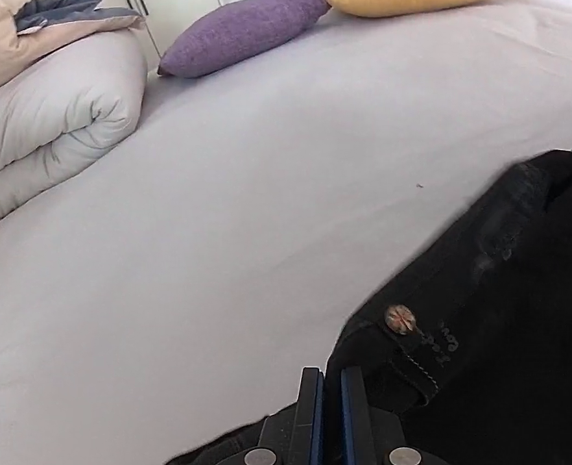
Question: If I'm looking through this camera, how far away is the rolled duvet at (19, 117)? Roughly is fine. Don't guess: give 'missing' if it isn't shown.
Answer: 679 millimetres

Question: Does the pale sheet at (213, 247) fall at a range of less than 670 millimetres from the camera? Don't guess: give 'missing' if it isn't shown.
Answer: yes

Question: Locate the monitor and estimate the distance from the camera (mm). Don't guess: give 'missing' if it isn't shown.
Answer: missing

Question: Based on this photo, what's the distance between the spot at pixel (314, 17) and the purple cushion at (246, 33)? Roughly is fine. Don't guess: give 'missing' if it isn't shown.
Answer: 193 millimetres

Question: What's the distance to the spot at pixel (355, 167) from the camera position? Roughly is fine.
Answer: 416 millimetres

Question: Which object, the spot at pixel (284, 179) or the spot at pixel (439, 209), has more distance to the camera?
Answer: the spot at pixel (284, 179)

